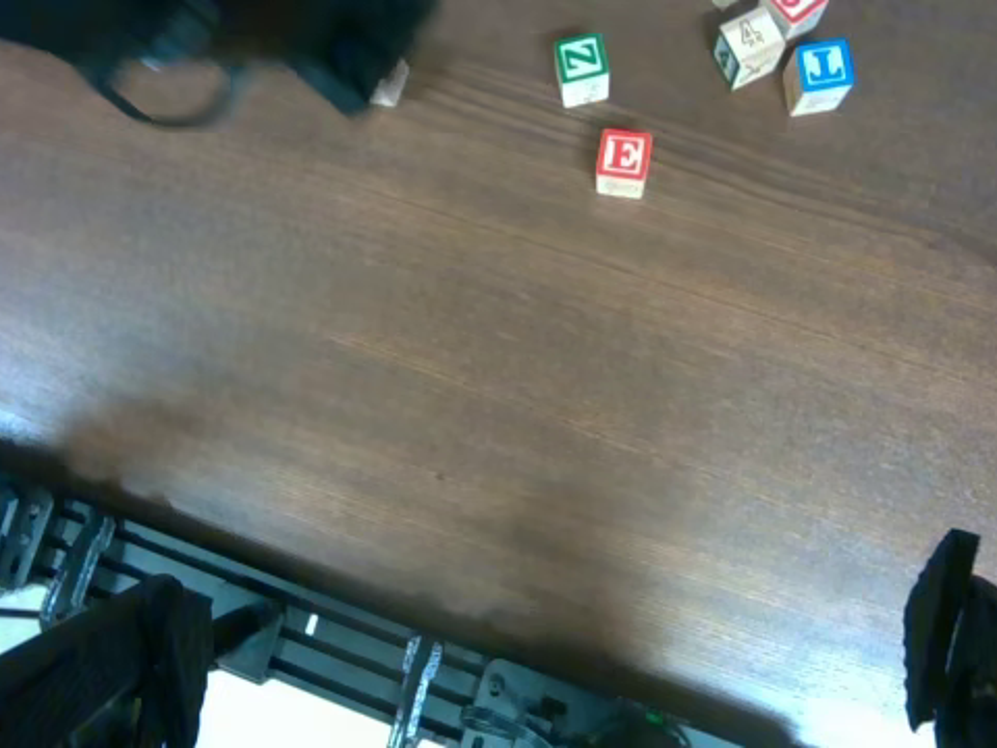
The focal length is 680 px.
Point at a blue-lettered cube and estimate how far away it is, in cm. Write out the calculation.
Location: (817, 73)
Opposite edges: (813, 42), (823, 110)
Size in pixels = √((823 - 813)² + (110 - 42)²) = 69 px
True size ≈ 4.0 cm
Distance = focal length × true size / size in pixels = 680 × 4.0 / 69 = 39.4 cm
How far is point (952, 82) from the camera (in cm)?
42.7
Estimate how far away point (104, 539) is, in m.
0.430
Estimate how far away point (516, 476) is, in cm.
42.9
